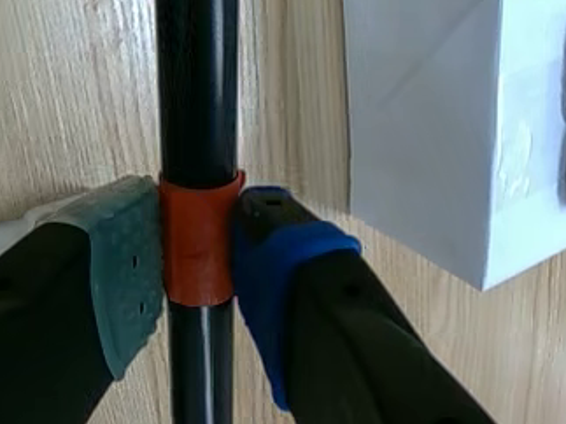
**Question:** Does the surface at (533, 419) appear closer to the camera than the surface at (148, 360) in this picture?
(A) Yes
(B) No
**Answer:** B

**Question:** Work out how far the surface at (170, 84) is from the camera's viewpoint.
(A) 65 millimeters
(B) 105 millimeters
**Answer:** B

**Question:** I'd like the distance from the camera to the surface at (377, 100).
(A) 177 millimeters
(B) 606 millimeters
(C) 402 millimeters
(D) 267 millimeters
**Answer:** D

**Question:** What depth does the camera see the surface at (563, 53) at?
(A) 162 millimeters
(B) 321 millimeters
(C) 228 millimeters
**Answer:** C

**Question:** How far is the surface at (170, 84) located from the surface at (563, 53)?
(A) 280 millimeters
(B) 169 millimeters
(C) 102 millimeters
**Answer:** B

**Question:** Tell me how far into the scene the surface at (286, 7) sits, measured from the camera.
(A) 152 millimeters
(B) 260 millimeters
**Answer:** B

